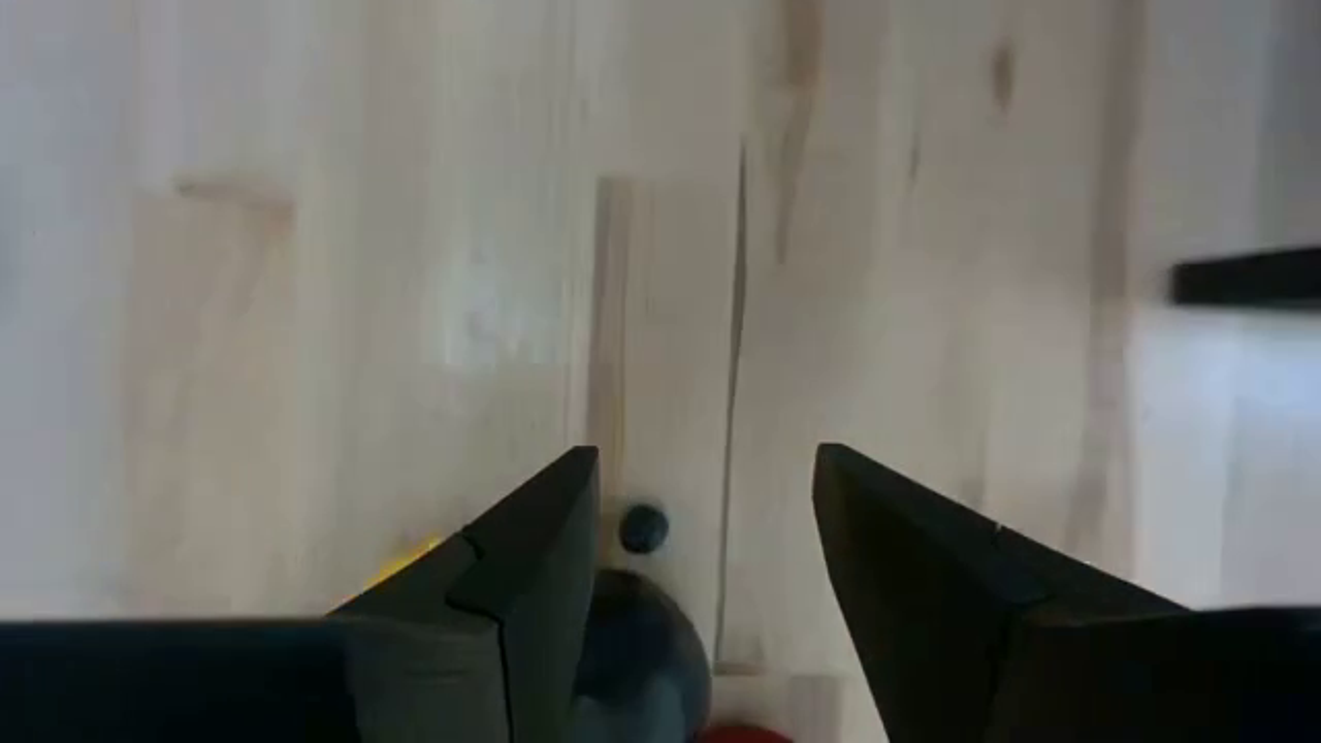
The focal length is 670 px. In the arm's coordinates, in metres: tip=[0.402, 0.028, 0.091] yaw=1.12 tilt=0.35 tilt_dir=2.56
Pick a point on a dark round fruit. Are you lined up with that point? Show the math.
Dark round fruit: pixel (630, 651)
Going straight down, the gripper lands at: (675, 427)
Gap right in the picture ~ -0.013 m
Gap up in the picture ~ -0.055 m
Picture right, in the arm's axes = (cos(yaw), sin(yaw)) = (cos(1.12), sin(1.12)) = (0.436, 0.900)
Picture up, in the arm's axes = (-sin(yaw), cos(yaw)) = (-0.900, 0.436)
Move = gap right * picture right + gap up * picture up = -0.013 * (0.436, 0.900) + (-0.055) * (-0.900, 0.436) = (0.044, -0.036) m
Goal = tip + move = (0.402, 0.028) + (0.044, -0.036) = (0.446, -0.008) m
Length of the move = sqrt(0.044**2 + (-0.036)**2) = 0.057 m
Lined up (within 0.02 m)? 0.057 >= 0.02, so no
